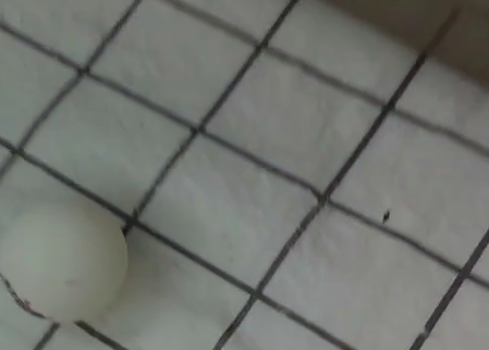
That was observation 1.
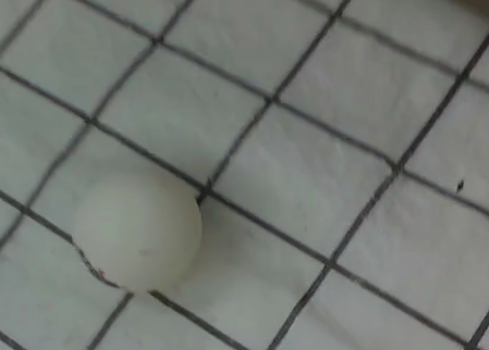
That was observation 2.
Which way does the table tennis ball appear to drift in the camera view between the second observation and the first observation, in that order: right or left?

left

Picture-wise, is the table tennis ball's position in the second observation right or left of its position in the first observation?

right

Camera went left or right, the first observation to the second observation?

left

